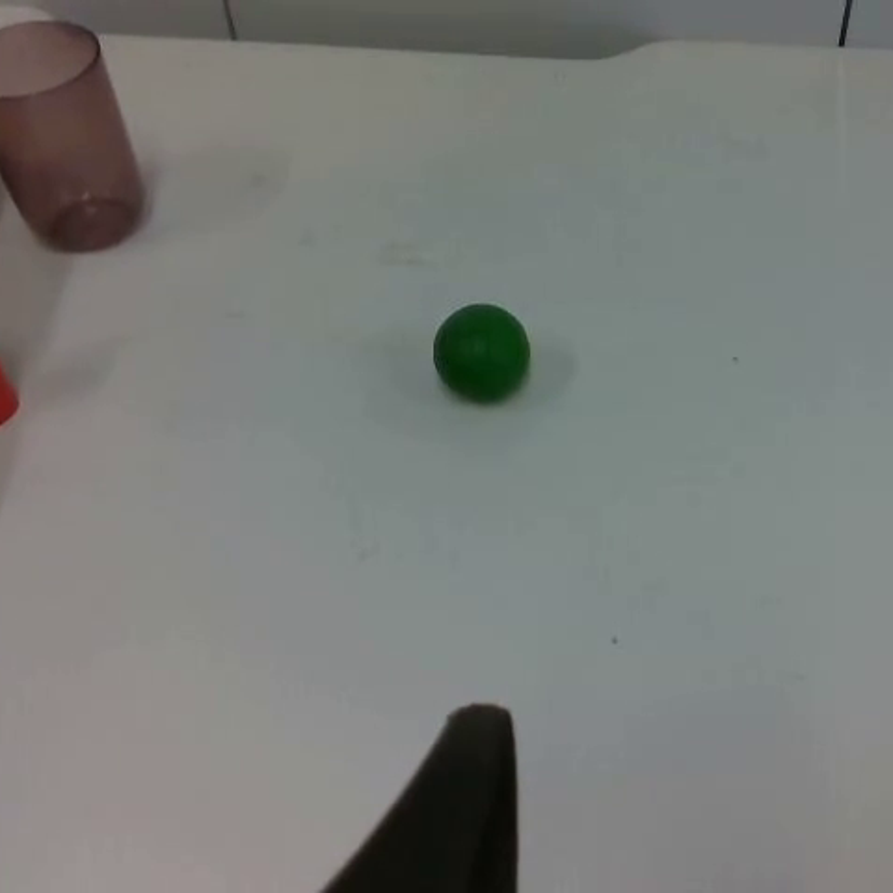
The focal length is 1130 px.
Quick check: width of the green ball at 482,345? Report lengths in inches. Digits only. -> 1.7
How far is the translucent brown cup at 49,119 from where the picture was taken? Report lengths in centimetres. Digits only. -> 54.3
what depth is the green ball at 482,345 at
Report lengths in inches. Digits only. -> 19.9
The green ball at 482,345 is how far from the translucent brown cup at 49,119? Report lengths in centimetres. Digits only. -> 23.8
